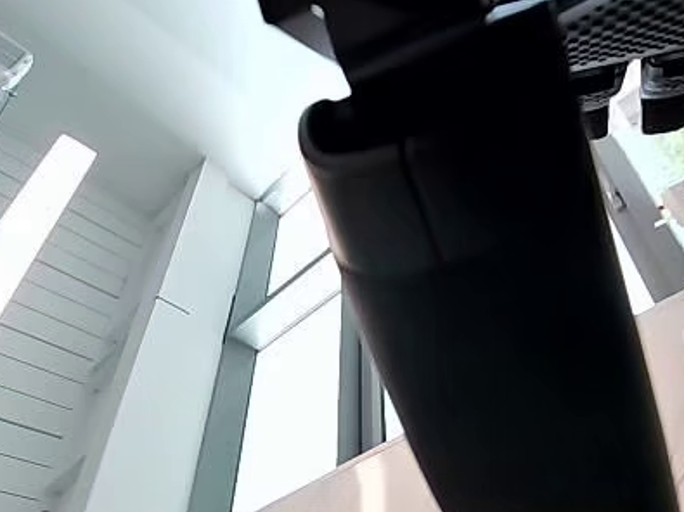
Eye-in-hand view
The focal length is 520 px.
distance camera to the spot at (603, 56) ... 90 mm
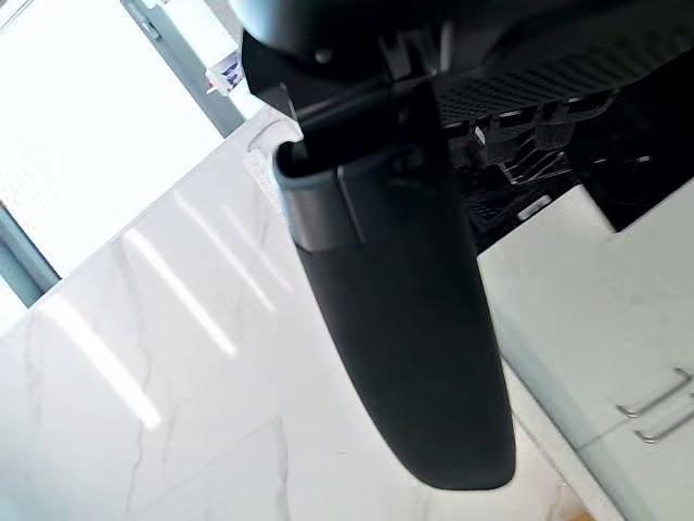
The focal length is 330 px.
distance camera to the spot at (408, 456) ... 77 mm
